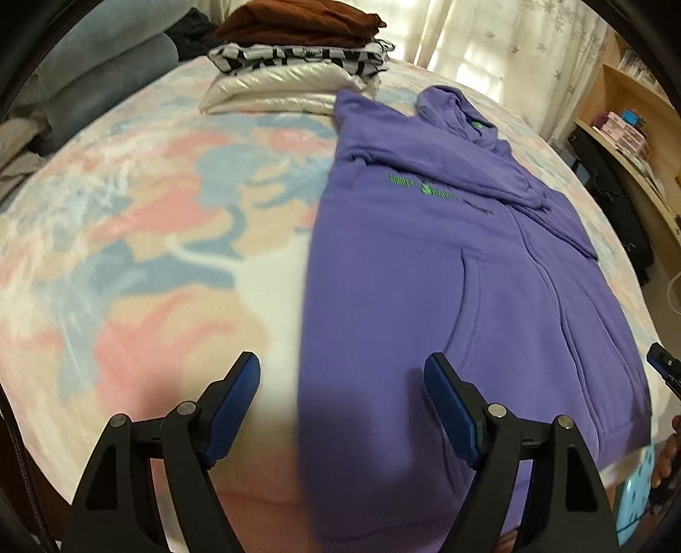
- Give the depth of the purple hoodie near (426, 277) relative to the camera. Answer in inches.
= 7.2
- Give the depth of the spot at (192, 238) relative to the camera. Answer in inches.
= 6.9
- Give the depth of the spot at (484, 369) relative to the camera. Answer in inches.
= 5.6
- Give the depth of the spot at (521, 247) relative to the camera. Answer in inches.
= 9.7
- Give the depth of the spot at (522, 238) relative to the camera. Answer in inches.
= 10.4
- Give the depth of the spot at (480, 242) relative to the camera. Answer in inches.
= 9.0
